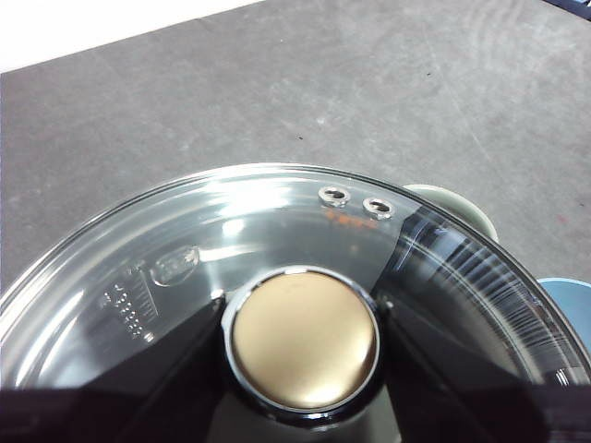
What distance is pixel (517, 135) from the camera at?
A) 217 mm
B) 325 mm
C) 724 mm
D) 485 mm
D)
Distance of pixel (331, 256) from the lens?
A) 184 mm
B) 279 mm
A)
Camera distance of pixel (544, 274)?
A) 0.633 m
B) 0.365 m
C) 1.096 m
B)
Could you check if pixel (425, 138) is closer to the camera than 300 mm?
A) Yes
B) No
B)
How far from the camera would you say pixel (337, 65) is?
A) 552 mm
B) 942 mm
A)
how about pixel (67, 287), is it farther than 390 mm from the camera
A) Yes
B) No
B)
